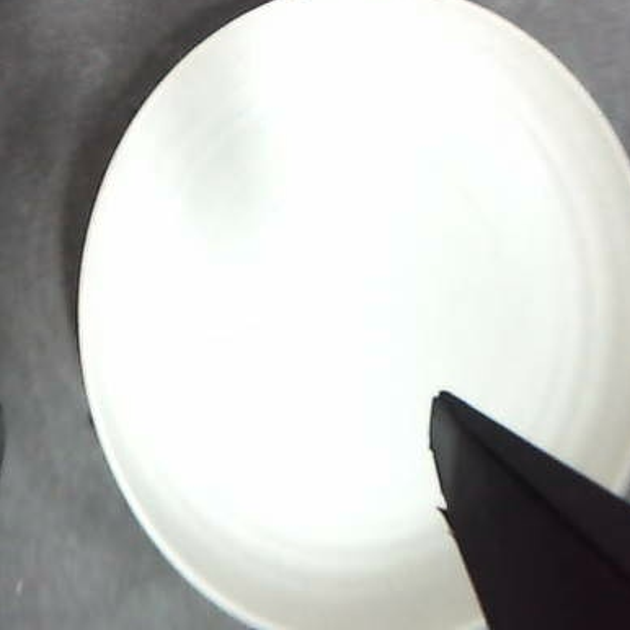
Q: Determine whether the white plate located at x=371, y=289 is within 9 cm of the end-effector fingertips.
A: Nope.
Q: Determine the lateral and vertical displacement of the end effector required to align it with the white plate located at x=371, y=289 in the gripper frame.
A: Right by 5.0 cm and down by 3.2 cm.
